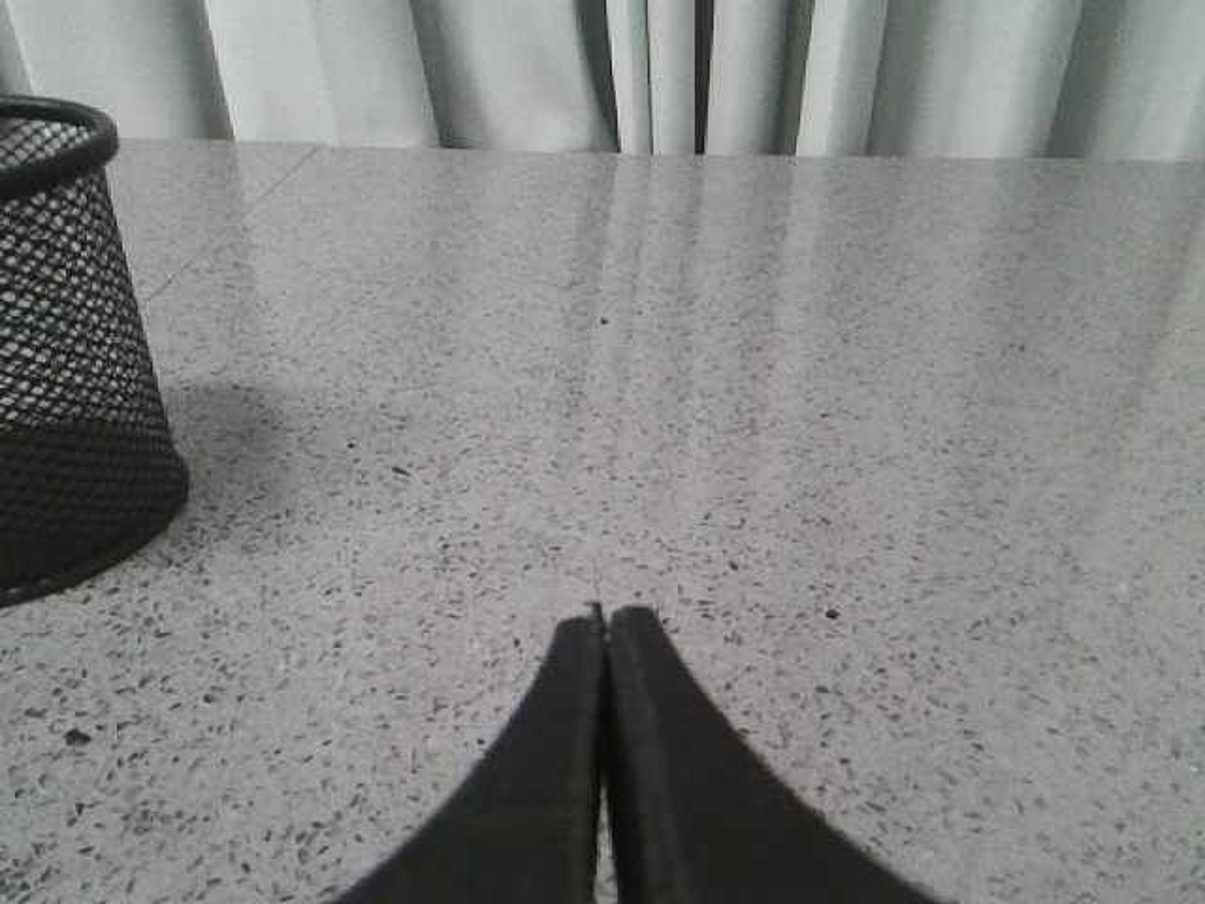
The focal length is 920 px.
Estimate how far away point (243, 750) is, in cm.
18.3
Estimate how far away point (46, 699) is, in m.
0.19
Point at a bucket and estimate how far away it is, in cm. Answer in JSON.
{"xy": [66, 358], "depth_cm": 20.8}
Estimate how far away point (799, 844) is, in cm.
6.6
